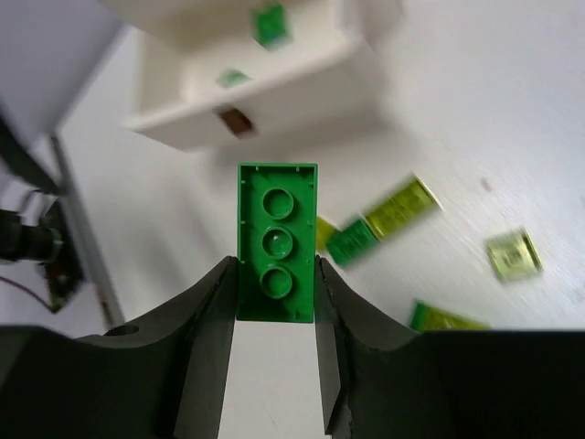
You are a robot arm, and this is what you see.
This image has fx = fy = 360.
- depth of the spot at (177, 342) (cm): 6.8
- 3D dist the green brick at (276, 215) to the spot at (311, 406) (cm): 29.9
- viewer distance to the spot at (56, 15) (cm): 67.3
